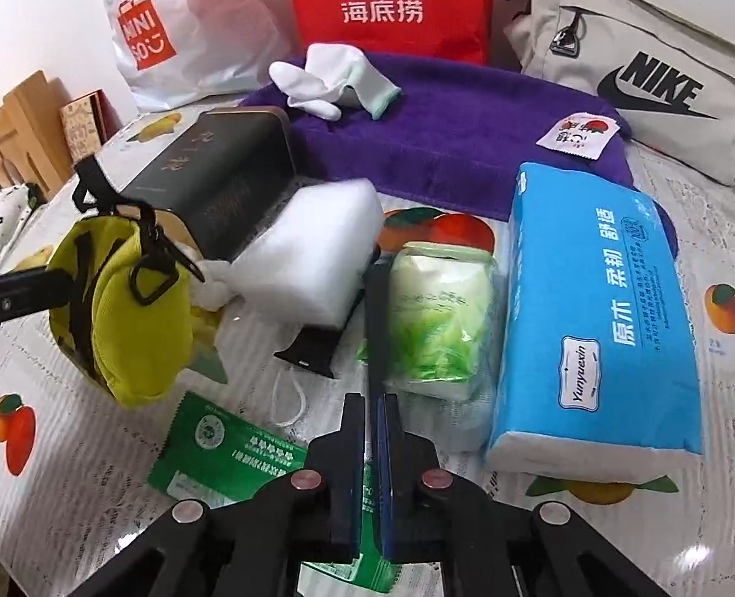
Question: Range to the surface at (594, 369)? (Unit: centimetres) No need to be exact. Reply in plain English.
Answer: The camera sees the surface at (594, 369) at a depth of 11 cm.

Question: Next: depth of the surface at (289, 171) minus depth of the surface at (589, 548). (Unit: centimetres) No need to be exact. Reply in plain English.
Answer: The distance from the camera to the surface at (289, 171) exceeds that to the surface at (589, 548) by 23 cm.

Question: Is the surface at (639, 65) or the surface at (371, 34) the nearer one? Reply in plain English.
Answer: From the camera's viewpoint, the closer of the surface at (639, 65) and the surface at (371, 34) is the surface at (639, 65).

